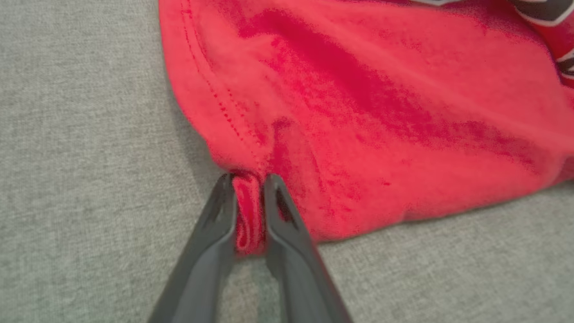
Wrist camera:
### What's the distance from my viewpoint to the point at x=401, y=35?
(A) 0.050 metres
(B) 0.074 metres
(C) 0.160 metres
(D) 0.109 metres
(C)

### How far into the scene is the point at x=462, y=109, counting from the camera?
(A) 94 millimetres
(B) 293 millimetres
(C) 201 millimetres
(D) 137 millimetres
(D)

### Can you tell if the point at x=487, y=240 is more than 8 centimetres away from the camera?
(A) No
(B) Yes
(B)

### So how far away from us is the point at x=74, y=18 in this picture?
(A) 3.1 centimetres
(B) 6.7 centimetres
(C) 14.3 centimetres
(C)

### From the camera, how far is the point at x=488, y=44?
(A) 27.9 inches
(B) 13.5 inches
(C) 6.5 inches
(C)

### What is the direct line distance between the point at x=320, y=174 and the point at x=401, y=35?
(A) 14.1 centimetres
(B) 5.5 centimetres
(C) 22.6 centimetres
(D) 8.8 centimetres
(D)

